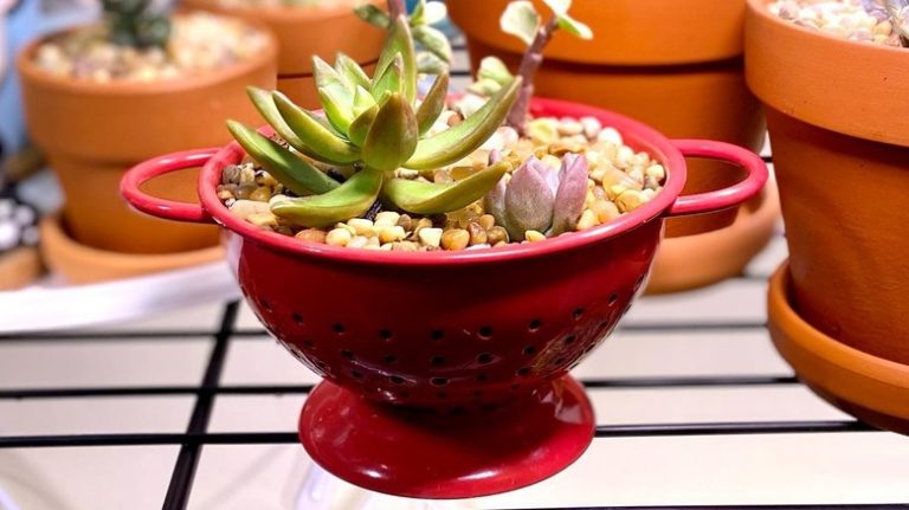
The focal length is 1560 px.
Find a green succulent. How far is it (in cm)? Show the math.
Position in the image: (371, 141)
Edge pixels: (247, 150), (501, 124)
Apparent size = √((501 − 247)² + (150 − 124)²) = 255 px
True size ≈ 7.1 cm
Distance = focal length × true size ÷ apparent size = 1560 × 7.1 ÷ 255 = 43.4 cm
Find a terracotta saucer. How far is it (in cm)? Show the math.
Position in the image: (108, 260)
Edge pixels: (42, 251), (219, 258)
Apparent size = √((219 − 42)² + (258 − 251)²) = 177 px
True size ≈ 8.1 cm
Distance = focal length × true size ÷ apparent size = 1560 × 8.1 ÷ 177 = 71.4 cm
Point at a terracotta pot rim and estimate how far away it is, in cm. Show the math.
Position in the image: (143, 86)
Edge pixels: (23, 77), (276, 58)
Apparent size = √((276 − 23)² + (77 − 58)²) = 254 px
True size ≈ 10.7 cm
Distance = focal length × true size ÷ apparent size = 1560 × 10.7 ÷ 254 = 65.7 cm
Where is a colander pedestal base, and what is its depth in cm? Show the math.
Position in the image: (446, 441)
Edge pixels: (304, 444), (591, 439)
Apparent size = √((591 − 304)² + (444 − 439)²) = 287 px
True size ≈ 8.8 cm
Distance = focal length × true size ÷ apparent size = 1560 × 8.8 ÷ 287 = 47.8 cm
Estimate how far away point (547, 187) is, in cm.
43.4
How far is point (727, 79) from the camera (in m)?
0.516
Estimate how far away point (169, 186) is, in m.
0.478
